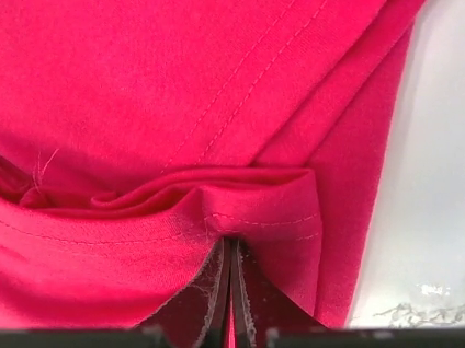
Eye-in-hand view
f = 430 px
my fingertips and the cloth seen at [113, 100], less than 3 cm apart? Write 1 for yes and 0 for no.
0
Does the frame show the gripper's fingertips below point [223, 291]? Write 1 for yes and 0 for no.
0
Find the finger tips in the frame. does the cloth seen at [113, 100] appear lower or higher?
higher
